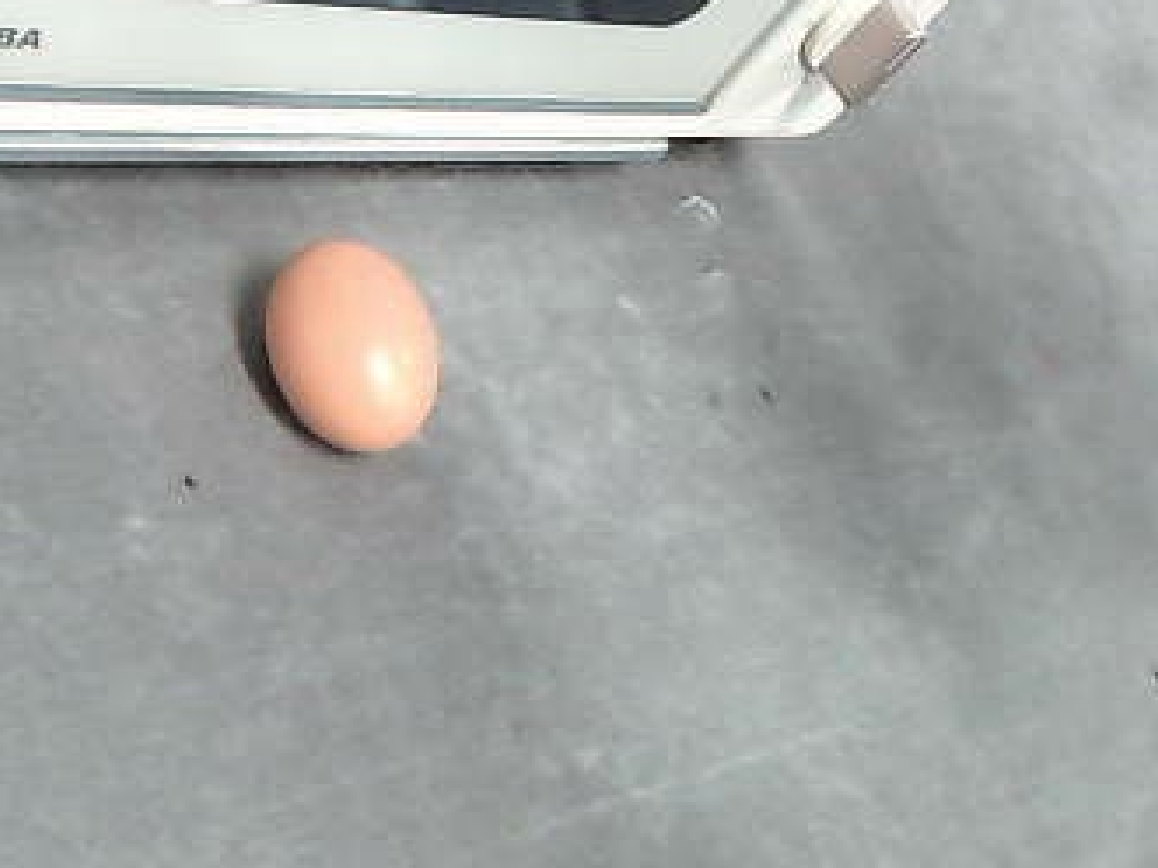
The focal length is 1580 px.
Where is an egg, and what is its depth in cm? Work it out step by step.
Pixel: (351, 341)
Edges: (304, 249), (401, 443)
Span in the image = sqrt((401 - 304)^2 + (443 - 249)^2) = 217 px
Actual span ≈ 5.6 cm
Distance = focal length * actual span / span in the image = 1580 * 5.6 / 217 = 40.8 cm
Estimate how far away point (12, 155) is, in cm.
40.5
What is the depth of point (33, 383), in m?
0.389
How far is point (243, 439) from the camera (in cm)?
41.1
